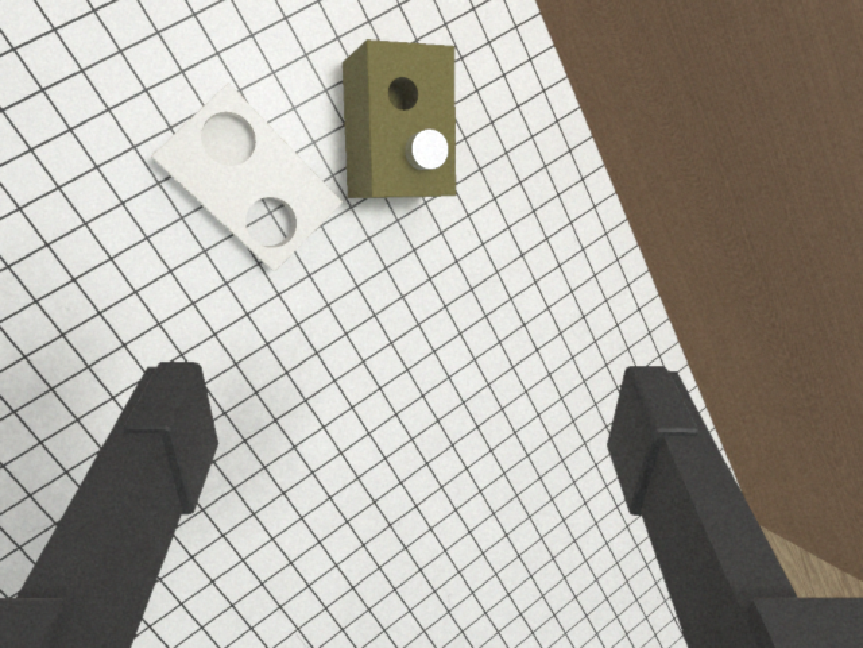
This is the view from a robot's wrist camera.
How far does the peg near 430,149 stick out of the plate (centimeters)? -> 1.3
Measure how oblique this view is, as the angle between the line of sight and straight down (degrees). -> 23
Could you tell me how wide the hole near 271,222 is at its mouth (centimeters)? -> 3.0
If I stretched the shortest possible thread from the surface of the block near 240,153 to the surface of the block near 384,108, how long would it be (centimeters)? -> 0.8
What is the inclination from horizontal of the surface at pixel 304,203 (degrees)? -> 0
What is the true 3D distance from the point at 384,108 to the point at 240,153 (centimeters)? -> 9.4
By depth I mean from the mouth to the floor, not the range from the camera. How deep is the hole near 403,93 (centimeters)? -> 2.8
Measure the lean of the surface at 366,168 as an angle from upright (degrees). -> 1
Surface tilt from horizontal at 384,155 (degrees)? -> 0
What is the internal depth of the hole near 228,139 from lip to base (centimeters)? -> 1.4
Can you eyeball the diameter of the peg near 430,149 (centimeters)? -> 2.1
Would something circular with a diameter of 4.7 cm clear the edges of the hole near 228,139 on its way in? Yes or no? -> no
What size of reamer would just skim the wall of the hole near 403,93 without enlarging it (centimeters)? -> 1.8
